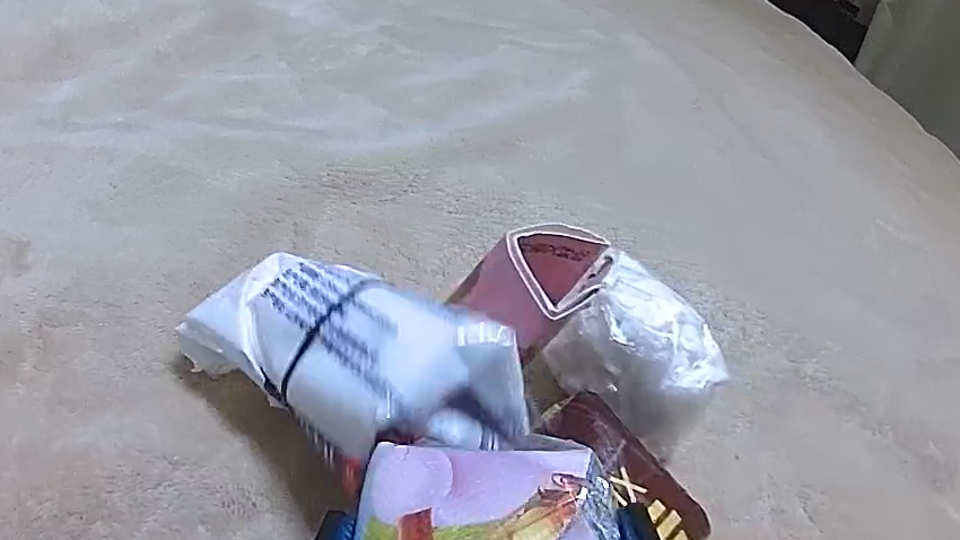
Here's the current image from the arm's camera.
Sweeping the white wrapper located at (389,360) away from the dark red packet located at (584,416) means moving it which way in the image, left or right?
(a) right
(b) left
(b) left
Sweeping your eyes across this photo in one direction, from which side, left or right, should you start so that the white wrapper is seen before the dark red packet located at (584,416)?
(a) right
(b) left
(b) left
